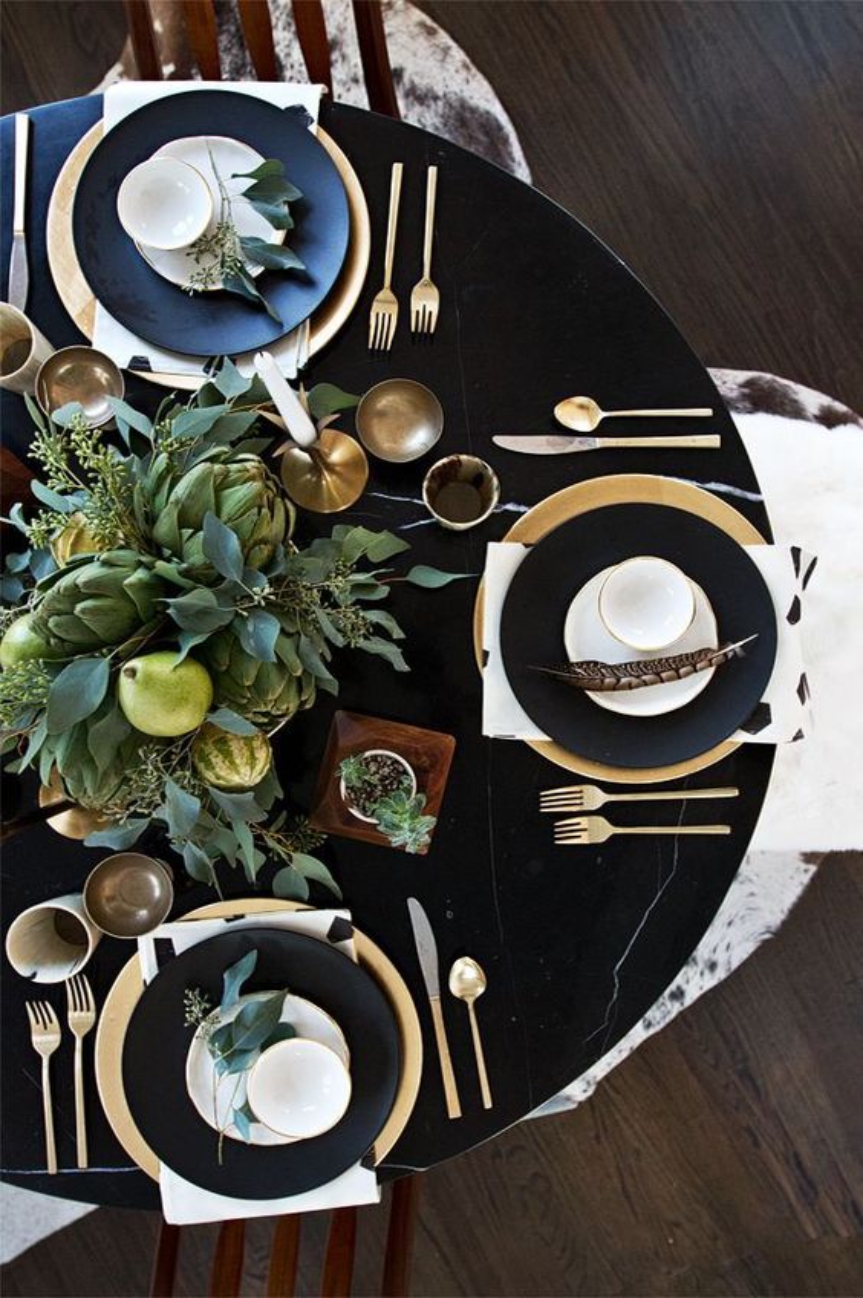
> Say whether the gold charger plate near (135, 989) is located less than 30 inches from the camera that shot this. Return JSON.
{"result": false}
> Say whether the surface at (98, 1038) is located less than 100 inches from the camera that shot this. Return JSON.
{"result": true}
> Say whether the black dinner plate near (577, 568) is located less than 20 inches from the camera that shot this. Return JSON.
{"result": false}
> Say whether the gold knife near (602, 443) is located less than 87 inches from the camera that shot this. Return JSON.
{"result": true}
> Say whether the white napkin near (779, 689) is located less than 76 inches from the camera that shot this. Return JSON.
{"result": true}
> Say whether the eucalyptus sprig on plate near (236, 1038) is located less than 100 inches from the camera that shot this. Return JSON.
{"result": true}
